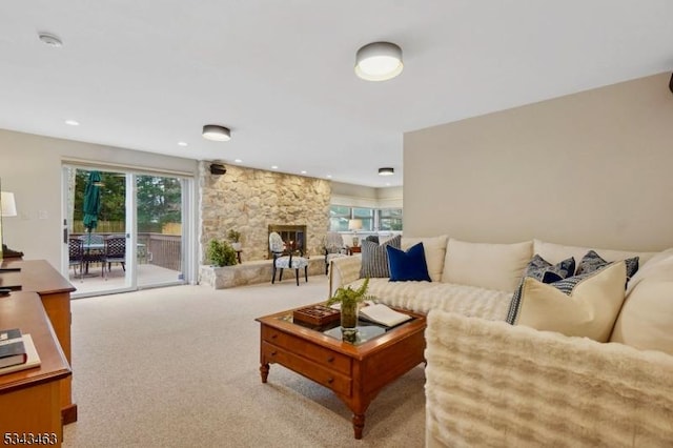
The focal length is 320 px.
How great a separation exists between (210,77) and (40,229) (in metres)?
3.42

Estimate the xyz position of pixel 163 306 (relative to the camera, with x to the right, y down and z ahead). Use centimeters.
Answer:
(-224, 107, 420)

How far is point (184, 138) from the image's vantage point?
4230mm

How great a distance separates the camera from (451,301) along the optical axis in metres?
2.48

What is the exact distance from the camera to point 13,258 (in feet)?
10.2

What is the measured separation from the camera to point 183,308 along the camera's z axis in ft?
13.5

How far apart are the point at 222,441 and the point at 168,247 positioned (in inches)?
184

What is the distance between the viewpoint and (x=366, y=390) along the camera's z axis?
67.6 inches

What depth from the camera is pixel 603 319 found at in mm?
1077

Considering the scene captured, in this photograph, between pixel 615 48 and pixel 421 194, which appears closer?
pixel 615 48

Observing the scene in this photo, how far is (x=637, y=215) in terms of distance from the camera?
2520mm

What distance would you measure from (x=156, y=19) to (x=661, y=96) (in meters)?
3.48

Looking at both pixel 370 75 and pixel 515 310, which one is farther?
pixel 370 75

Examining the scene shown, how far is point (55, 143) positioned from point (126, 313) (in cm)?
242

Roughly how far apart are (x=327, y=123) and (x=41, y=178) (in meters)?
3.67

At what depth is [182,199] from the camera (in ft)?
18.5

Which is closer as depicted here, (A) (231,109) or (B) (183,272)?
(A) (231,109)

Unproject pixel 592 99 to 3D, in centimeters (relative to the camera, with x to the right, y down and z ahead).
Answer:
(213, -104, 271)

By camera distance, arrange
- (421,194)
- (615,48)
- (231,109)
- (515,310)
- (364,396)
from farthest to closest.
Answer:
(421,194) > (231,109) > (615,48) > (364,396) > (515,310)

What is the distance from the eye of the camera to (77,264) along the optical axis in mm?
5516

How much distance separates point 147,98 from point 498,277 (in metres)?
3.46

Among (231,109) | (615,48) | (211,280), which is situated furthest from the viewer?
(211,280)

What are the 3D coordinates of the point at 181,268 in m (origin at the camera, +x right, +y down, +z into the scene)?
(-2.73, 0.79, 5.72)
